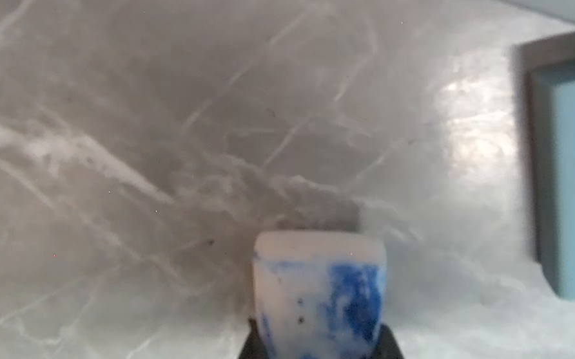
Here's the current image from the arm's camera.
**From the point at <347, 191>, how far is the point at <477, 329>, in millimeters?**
Approximately 48 millimeters

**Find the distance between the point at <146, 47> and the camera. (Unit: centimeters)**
Approximately 8.1 centimeters

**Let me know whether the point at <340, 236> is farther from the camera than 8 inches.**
Nope

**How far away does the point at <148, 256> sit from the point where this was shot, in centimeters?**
Approximately 10.5 centimeters

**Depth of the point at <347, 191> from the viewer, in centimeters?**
Approximately 9.2 centimeters

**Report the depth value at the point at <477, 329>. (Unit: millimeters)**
Approximately 107 millimeters

